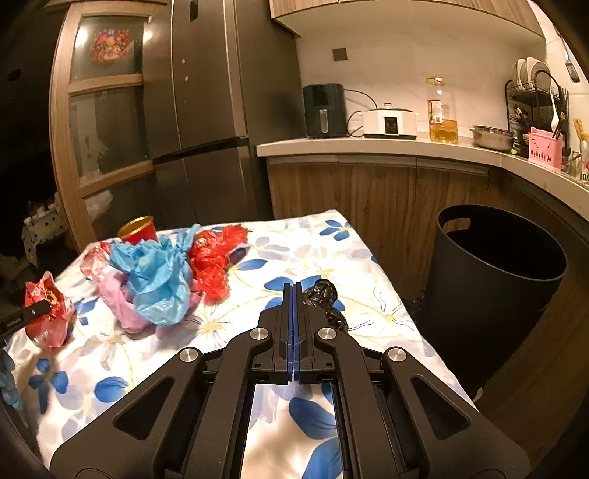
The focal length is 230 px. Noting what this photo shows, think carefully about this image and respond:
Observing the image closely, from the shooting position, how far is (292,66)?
1.07m

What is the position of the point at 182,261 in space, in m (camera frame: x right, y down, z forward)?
(-0.128, 0.031, 0.241)

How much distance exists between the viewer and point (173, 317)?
0.605ft

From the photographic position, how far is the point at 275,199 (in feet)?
3.29

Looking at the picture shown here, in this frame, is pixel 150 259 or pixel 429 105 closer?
pixel 150 259

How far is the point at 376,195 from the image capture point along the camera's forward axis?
788 millimetres

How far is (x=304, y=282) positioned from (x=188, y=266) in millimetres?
151

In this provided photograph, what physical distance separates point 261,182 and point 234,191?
0.435 ft

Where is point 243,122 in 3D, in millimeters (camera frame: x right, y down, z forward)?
(-194, -453, 813)

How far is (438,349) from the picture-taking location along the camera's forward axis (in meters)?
0.23

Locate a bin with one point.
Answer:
[493, 279]

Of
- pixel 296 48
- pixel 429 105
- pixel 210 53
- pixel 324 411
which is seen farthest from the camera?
pixel 296 48

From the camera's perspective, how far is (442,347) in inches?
8.83

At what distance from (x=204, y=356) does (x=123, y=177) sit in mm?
1387

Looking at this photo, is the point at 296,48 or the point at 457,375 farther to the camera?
the point at 296,48

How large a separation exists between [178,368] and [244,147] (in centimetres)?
89.1

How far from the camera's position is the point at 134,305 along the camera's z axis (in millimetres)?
169

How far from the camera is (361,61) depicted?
981 mm
